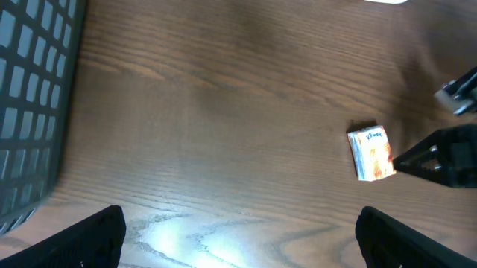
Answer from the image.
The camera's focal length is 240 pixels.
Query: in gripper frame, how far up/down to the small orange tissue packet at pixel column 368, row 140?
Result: The up/down move of the end effector in its own frame that lines it up with the small orange tissue packet at pixel column 368, row 140 is 8.7 cm down.
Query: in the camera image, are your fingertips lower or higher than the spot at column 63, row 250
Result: The fingertips are higher in the camera image.
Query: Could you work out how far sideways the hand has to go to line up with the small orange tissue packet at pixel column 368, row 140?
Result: I need to move sideways to line up with the small orange tissue packet at pixel column 368, row 140, and the move is 18.3 cm right.
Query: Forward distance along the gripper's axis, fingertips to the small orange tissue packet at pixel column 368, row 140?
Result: Ignoring sideways offset, the small orange tissue packet at pixel column 368, row 140 is ahead of the fingertips along the approach axis by 23.6 cm.
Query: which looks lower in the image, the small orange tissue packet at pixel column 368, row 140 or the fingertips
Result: In the image, the fingertips appear lower than the small orange tissue packet at pixel column 368, row 140.
